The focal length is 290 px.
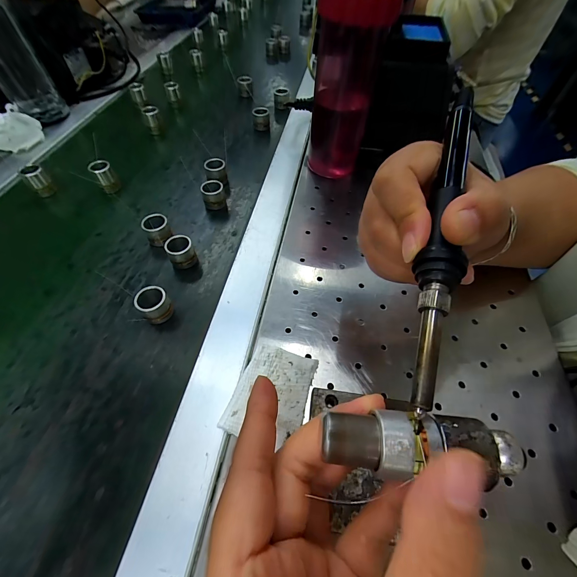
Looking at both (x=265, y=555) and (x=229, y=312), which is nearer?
(x=265, y=555)

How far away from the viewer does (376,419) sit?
12.1 cm

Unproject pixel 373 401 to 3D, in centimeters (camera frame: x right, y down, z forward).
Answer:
(3.8, 5.1, 13.1)

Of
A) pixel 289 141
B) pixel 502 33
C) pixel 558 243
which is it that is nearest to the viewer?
pixel 558 243

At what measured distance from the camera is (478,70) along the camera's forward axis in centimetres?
67.6

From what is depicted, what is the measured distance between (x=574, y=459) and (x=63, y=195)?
0.545 m

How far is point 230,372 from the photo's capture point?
22.3cm

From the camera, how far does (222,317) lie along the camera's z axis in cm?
24.8

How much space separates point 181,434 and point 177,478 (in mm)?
25

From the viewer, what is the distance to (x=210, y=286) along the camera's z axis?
275 mm

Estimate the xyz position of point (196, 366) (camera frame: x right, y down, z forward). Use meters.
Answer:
(-0.070, 0.060, 0.225)

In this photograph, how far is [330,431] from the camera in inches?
4.61

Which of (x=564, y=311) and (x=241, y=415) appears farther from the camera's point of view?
(x=564, y=311)

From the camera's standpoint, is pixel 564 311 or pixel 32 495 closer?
pixel 32 495

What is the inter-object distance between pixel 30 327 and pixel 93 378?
84 mm

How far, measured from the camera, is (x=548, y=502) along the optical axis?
0.186 m

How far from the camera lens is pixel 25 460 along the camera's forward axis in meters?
0.194

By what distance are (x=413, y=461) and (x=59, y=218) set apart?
1.311 feet

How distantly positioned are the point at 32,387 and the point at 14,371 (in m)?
0.023

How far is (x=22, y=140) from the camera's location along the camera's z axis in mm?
397

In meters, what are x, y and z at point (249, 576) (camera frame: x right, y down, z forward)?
(-0.012, 0.088, 0.089)

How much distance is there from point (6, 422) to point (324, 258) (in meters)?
0.278

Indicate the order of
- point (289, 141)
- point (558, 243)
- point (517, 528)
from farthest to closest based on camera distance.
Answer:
point (289, 141) > point (558, 243) > point (517, 528)
